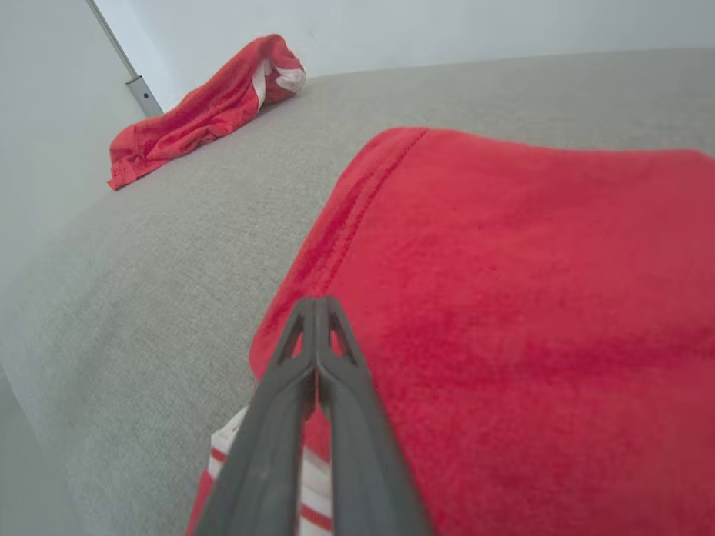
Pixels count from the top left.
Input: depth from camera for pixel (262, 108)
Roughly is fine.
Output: It's 44cm away.
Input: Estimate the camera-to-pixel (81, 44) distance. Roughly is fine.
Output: Roughly 82cm from the viewpoint.
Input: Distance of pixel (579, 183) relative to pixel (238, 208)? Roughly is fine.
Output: Approximately 21cm.
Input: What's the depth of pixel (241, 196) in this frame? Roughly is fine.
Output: It's roughly 28cm from the lens.
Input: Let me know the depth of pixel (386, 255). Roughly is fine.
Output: 13cm, roughly.
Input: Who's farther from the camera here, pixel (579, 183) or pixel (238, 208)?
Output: The more distant is pixel (238, 208).
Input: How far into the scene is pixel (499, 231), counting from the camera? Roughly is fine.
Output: Roughly 13cm.
